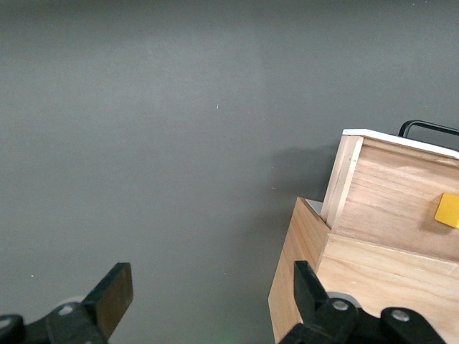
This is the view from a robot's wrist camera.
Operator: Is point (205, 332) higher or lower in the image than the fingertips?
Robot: In the image, point (205, 332) appears lower than the fingertips.
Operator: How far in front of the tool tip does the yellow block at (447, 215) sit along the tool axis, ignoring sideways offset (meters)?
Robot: Approx. 0.266 m.
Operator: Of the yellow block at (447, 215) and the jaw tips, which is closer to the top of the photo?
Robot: The yellow block at (447, 215) is closer to the top edge than the jaw tips.
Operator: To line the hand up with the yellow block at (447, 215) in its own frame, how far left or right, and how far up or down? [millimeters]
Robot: It's 347 mm to the right and 24 mm down.
